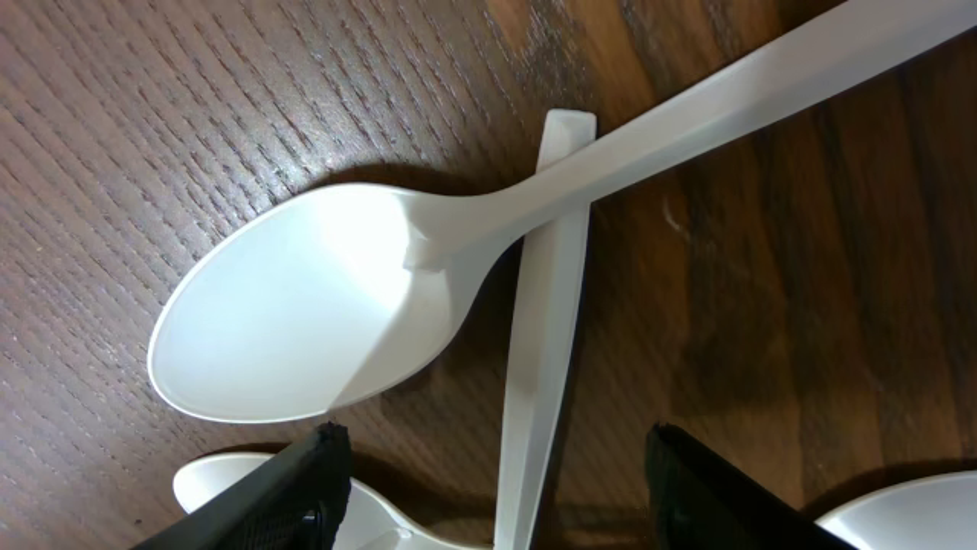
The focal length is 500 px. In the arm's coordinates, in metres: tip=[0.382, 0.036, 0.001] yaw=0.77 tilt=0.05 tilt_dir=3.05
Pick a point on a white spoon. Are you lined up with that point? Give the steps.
White spoon: at (313, 312)
Spot straight below the gripper: (488, 407)
Offset right in the picture ≈ -0.032 m
Offset up in the picture ≈ 0.028 m
Picture right, in the arm's axes = (cos(yaw), sin(yaw)) = (cos(0.77), sin(0.77)) = (0.718, 0.696)
Picture up, in the arm's axes = (-sin(yaw), cos(yaw)) = (-0.696, 0.718)
Move = offset right * picture right + offset up * picture up = -0.032 * (0.718, 0.696) + 0.028 * (-0.696, 0.718) = (-0.042, -0.002) m
Target = tip + move = (0.382, 0.036) + (-0.042, -0.002) = (0.340, 0.034) m
Length of the move = sqrt((-0.042)^2 + (-0.002)^2) = 0.042 m
Lined up (within 0.02 m)? 0.042 >= 0.02, so no
